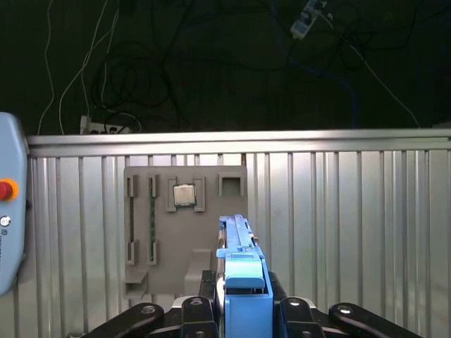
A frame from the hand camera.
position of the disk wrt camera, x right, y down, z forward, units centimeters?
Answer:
(0.8, 4.5, 12.8)
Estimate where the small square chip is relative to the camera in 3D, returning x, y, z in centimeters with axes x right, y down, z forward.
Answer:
(-6.5, 3.7, 45.5)
